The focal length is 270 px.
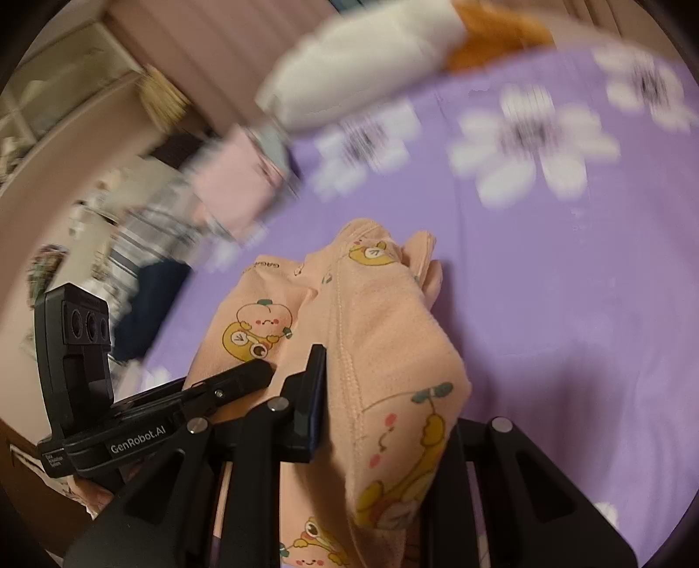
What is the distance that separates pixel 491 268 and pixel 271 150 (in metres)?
0.51

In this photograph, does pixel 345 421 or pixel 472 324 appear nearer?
pixel 345 421

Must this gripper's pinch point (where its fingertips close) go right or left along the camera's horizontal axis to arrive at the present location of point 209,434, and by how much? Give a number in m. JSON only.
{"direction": "left", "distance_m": 0.043}

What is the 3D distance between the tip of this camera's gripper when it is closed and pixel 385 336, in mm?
50

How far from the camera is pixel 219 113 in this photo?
117.8 centimetres

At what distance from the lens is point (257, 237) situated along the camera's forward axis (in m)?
0.49

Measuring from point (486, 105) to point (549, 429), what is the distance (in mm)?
420

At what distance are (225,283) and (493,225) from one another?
43.0cm

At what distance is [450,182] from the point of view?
0.886 ft

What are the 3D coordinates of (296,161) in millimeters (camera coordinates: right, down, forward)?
(-118, -275, 540)

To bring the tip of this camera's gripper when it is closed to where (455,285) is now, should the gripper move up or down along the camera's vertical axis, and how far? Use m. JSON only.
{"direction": "up", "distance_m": 0.036}

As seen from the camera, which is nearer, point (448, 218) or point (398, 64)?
point (448, 218)

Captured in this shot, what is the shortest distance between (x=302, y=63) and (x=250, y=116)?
1.09m

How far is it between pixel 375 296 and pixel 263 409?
2.20 inches

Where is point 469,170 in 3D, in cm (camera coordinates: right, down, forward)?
(13.6, -13.2, 26.4)

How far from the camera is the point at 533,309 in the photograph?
146 mm

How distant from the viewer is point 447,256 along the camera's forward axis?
0.21 m

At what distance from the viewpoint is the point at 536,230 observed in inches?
6.88

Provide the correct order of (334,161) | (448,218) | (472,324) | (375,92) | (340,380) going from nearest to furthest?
1. (340,380)
2. (472,324)
3. (448,218)
4. (375,92)
5. (334,161)

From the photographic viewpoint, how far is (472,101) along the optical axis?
312 mm

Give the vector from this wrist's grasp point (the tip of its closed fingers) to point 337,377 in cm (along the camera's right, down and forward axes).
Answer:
(-0.5, -0.6, -4.3)

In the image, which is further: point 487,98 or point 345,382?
point 487,98

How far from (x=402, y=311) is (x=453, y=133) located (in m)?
0.36

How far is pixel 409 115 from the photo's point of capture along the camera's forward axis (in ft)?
1.23

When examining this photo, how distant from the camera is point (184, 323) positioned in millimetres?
475

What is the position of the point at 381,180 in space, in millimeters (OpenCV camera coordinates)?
(43, -147, 355)

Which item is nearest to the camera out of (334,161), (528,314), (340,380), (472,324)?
(340,380)
